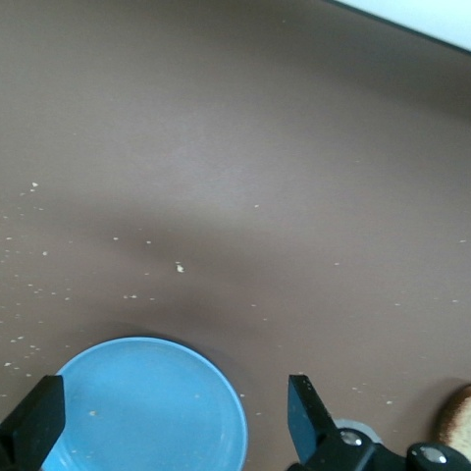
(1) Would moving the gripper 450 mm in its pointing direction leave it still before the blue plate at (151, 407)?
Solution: no
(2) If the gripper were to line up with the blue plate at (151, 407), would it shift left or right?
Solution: left
